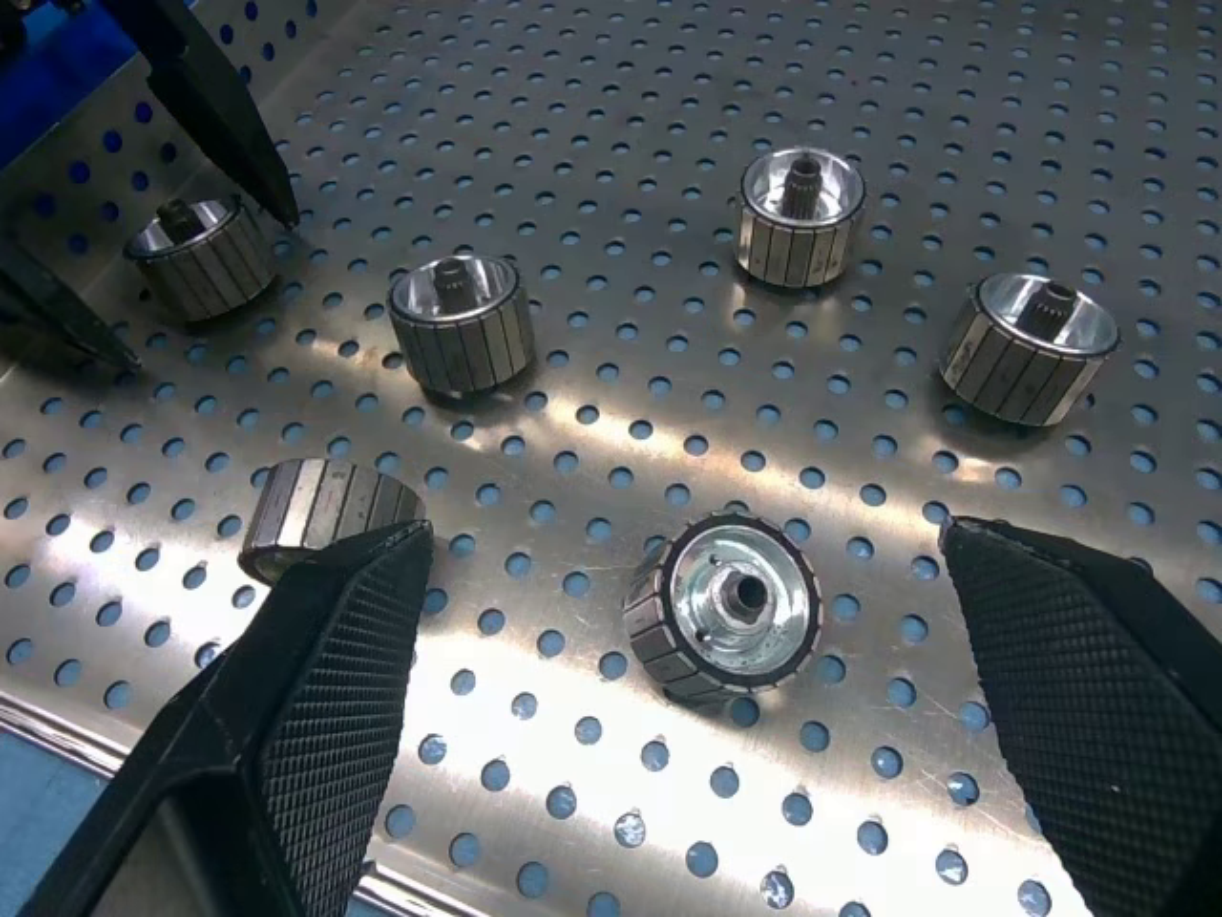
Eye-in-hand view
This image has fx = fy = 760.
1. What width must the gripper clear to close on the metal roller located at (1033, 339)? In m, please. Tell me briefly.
The physical width of the metal roller located at (1033, 339) comes out to 0.03 m.
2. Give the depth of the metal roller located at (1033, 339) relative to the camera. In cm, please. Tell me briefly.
The metal roller located at (1033, 339) has a depth from the camera of 19 cm.
